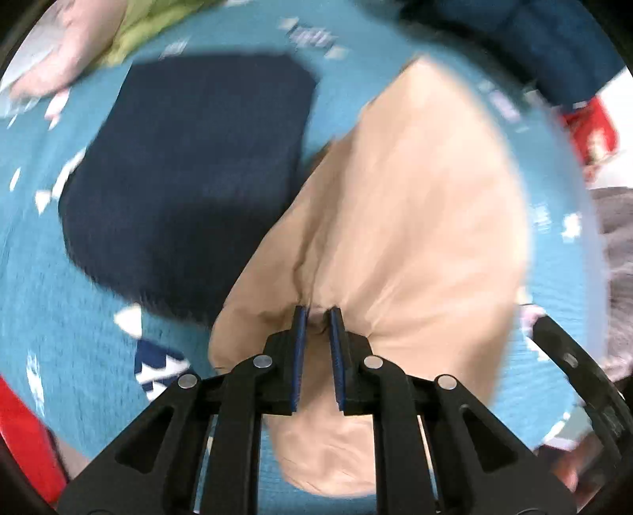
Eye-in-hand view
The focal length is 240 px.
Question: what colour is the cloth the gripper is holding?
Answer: it's a light tan or beige.

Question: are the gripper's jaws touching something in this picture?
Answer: yes, they're touching a piece of cloth.

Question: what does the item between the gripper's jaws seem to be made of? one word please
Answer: fabric

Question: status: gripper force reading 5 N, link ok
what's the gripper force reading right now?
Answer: the gripper force reads 5 N.

Question: What depth does the camera see pixel (369, 68) at? (Unit: millimetres) Roughly is fine. Answer in JSON.
Answer: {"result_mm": 311}

Question: How far away does the folded dark navy garment at (190, 174) sit from the point where this was shot? (Unit: millimetres) Roughly is fine. Answer in JSON.
Answer: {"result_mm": 173}

